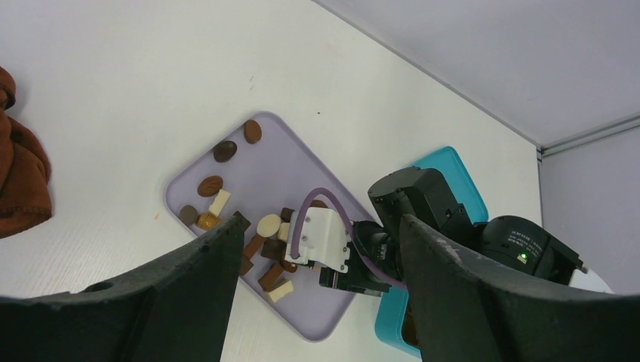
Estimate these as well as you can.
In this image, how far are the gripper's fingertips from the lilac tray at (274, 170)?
36.0 cm
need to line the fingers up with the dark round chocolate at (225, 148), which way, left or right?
left
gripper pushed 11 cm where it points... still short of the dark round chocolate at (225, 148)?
yes
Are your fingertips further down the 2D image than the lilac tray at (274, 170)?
yes
